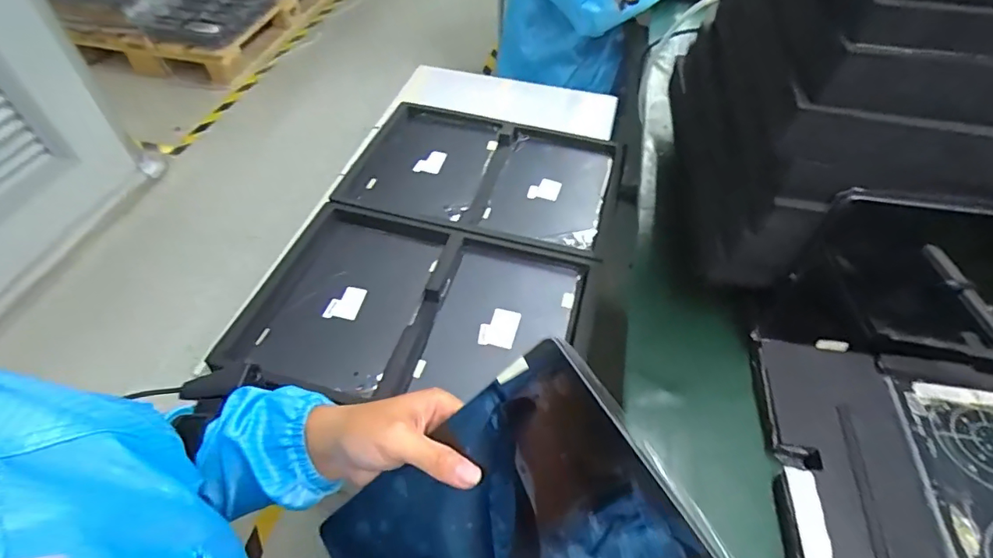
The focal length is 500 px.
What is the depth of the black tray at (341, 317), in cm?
66.5
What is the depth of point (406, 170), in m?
0.835
